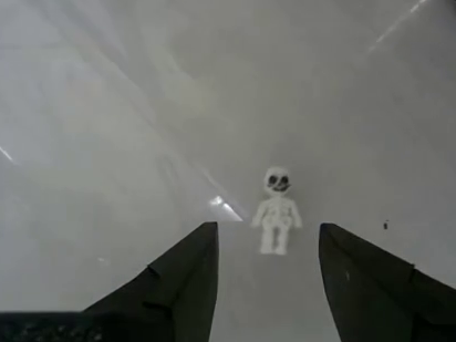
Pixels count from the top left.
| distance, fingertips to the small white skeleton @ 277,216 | 4 centimeters |
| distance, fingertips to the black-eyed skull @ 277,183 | 5 centimeters |
